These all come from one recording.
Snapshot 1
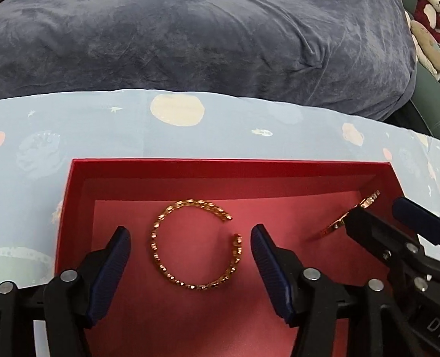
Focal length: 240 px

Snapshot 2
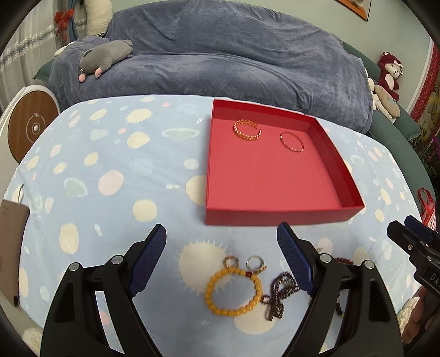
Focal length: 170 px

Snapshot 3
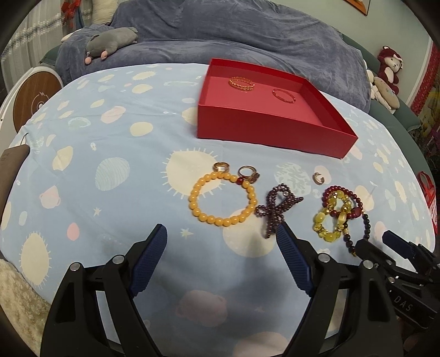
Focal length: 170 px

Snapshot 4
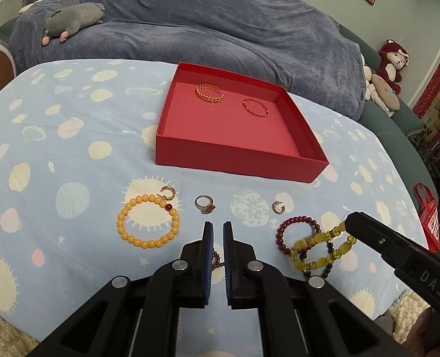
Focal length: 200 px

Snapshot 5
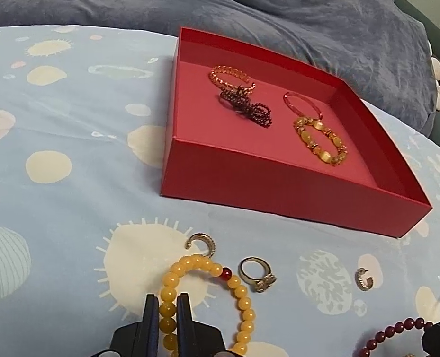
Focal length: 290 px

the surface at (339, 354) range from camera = 5.9 inches
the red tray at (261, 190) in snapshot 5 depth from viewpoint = 7.6 inches
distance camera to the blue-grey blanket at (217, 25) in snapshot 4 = 37.4 inches
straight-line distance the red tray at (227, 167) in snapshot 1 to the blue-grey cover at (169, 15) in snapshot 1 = 21.2 inches
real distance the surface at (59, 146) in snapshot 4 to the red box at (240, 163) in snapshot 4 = 10.2 inches
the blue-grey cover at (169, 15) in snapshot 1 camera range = 18.6 inches
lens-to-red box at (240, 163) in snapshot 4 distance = 9.8 inches
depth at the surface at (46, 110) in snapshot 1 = 6.9 inches
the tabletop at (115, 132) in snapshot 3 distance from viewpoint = 8.0 inches
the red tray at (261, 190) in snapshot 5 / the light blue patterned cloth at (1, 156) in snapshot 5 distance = 7.5 inches
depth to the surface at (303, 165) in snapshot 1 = 5.8 inches
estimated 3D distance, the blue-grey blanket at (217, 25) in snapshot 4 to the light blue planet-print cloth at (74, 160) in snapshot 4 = 47.1 inches
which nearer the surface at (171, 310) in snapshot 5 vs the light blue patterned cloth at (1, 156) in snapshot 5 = The surface at (171, 310) in snapshot 5
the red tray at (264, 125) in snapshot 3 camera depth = 7.5 inches
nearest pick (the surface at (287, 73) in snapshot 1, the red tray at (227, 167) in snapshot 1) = The red tray at (227, 167) in snapshot 1
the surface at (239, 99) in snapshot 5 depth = 12.0 inches
